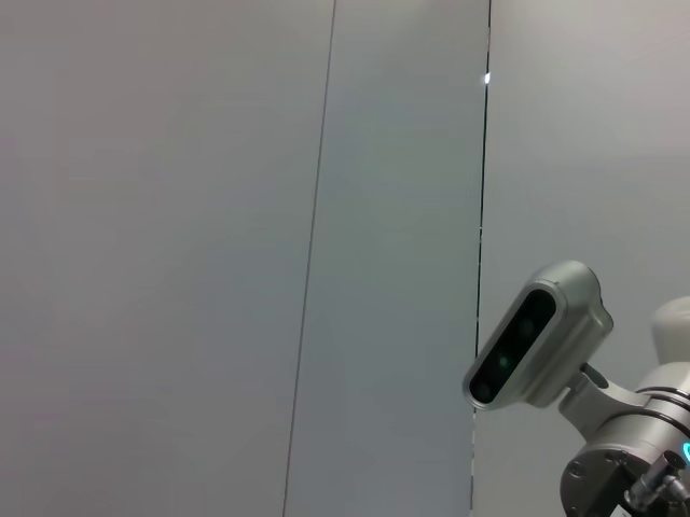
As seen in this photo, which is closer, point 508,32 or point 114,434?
point 114,434

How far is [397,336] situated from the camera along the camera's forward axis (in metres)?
0.748

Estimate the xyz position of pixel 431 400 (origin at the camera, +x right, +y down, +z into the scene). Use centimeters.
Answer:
(11.5, 17.0, 80.3)

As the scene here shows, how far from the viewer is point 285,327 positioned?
0.610 m

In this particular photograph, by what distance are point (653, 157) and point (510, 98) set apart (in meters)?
0.206

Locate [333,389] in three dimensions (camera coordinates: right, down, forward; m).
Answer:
(-0.004, 0.129, 0.662)

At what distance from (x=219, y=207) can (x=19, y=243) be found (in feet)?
0.552

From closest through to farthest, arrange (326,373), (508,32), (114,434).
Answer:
(114,434)
(326,373)
(508,32)

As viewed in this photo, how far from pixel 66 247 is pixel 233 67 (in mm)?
223

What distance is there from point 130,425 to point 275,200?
23.5cm

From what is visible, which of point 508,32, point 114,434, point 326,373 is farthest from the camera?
point 508,32

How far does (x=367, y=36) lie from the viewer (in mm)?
728

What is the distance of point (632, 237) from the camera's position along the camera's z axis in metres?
0.799

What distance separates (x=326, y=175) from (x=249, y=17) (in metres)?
0.164

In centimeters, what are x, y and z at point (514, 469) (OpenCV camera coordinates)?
(22.9, 26.9, 85.6)

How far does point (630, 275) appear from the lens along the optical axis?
79.3cm

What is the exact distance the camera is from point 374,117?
2.399 ft

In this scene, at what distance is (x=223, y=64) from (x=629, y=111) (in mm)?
527

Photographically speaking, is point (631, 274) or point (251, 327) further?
point (631, 274)

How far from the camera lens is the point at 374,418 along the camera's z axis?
713mm

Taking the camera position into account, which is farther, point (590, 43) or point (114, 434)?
point (590, 43)

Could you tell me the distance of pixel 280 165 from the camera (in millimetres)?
615

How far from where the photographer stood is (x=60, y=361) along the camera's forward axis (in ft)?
1.461
